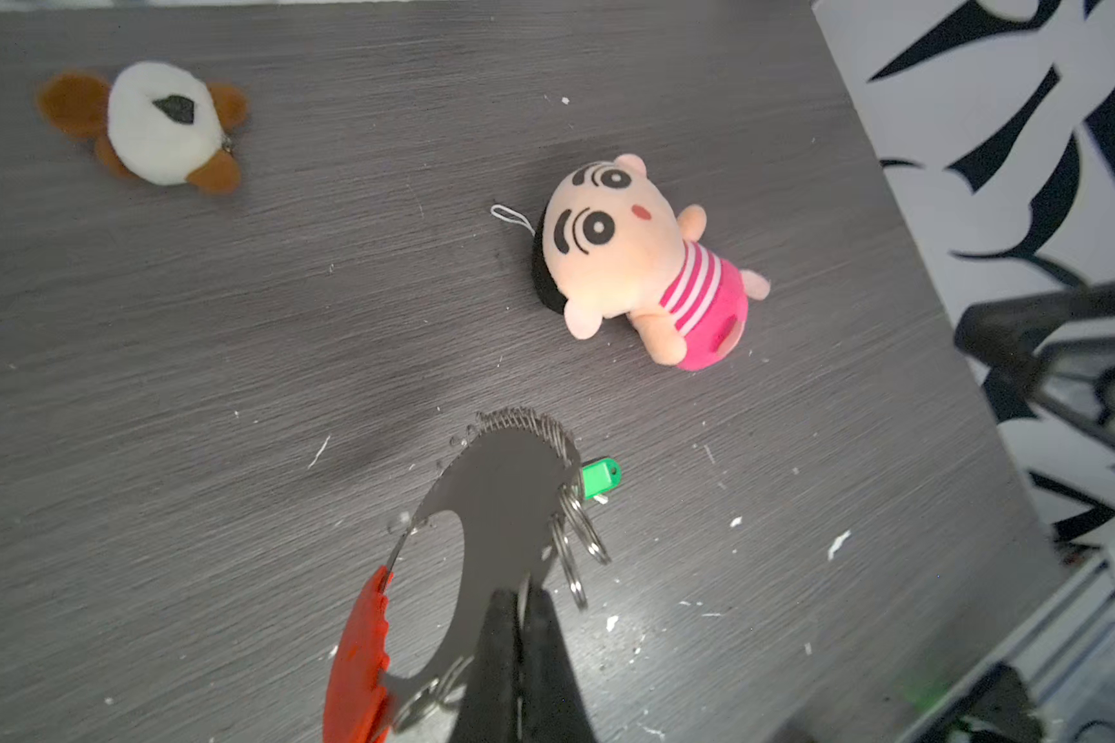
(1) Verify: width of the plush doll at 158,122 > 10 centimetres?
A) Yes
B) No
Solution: B) No
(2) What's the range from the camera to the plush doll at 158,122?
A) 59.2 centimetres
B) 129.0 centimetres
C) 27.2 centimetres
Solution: C) 27.2 centimetres
